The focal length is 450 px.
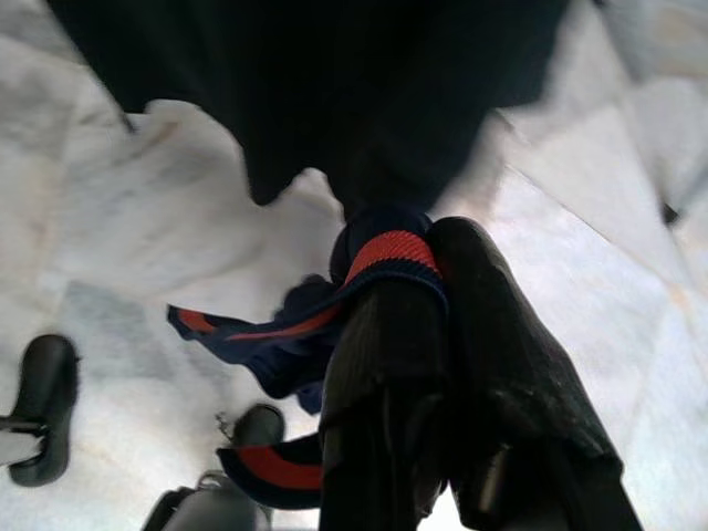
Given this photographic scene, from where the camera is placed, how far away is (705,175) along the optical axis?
30.76 inches

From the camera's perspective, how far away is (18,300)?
62.0 cm

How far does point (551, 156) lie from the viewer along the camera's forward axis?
29.40 inches

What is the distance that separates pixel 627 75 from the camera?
0.82 m

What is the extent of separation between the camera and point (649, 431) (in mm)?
708

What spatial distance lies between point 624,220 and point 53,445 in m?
0.91

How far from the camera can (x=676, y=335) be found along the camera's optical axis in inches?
28.66

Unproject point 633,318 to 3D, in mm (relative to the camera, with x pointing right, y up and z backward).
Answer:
(453, -91, -723)

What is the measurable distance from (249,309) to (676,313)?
2.252 ft

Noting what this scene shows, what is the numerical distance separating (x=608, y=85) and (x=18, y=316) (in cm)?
102.3

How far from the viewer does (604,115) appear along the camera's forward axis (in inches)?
30.88

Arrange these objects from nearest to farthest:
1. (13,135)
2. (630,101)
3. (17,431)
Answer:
(17,431) < (13,135) < (630,101)

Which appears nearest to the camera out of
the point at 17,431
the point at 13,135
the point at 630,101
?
the point at 17,431

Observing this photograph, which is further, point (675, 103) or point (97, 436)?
point (675, 103)

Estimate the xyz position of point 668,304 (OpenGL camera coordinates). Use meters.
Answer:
(0.517, -0.070, -0.732)

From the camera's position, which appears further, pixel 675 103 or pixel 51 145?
pixel 675 103

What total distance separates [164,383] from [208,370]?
0.06m

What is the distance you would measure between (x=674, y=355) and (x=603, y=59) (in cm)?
53.6

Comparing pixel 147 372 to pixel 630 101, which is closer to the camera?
pixel 147 372

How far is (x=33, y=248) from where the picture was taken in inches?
24.85

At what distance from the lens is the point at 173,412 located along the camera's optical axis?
0.62 metres

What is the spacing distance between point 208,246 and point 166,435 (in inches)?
10.57

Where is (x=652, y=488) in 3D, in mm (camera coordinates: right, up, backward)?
(468, -356, -703)
